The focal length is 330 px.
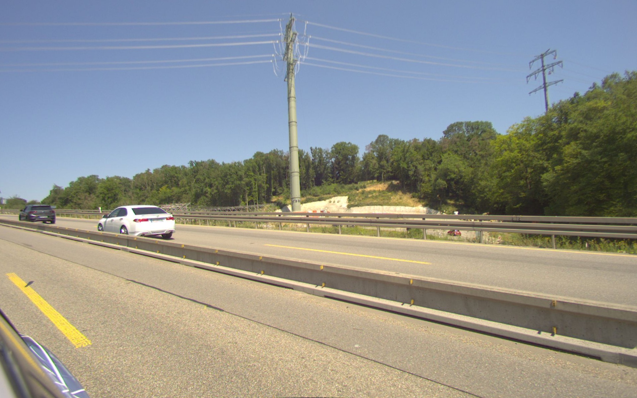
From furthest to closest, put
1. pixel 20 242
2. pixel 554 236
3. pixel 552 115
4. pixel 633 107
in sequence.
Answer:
1. pixel 552 115
2. pixel 633 107
3. pixel 20 242
4. pixel 554 236

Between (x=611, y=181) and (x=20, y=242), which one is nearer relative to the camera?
(x=20, y=242)

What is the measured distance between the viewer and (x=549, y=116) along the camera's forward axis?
6610cm

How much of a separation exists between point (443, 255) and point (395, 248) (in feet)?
5.30

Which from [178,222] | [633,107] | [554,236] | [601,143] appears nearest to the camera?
[554,236]

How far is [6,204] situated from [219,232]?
71647 millimetres

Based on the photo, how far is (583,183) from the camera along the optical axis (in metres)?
46.2

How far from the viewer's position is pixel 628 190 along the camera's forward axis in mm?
46966

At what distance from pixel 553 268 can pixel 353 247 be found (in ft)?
17.1

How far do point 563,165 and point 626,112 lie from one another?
9.80 meters

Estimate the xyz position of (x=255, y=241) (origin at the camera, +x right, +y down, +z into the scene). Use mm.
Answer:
(-2221, 1614, 12657)

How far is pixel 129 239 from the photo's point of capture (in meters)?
10.3

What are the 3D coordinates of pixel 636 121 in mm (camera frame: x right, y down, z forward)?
(39285, -9072, 40222)

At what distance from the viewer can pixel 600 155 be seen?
45018 mm

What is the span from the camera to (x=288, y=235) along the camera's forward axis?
47.5ft

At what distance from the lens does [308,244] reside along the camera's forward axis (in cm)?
1164

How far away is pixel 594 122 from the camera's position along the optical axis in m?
49.1

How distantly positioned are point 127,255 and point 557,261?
1122 cm

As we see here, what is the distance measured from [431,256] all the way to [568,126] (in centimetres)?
6476

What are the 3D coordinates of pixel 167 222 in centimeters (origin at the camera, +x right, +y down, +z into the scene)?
(-537, 87, 1214)

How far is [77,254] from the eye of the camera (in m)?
10.2

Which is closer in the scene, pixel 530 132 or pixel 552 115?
pixel 552 115

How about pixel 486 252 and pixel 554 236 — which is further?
pixel 554 236
